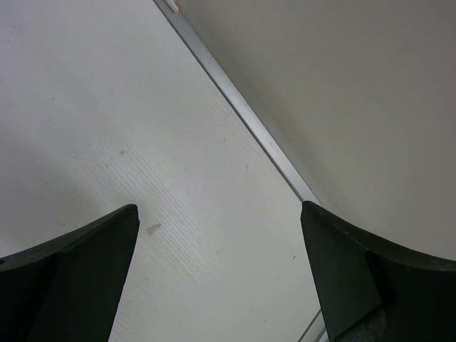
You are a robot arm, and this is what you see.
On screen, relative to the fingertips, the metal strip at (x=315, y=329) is lower.
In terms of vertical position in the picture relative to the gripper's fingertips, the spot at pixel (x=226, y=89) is further up.
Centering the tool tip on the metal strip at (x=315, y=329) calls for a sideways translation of 5 inches to the right.
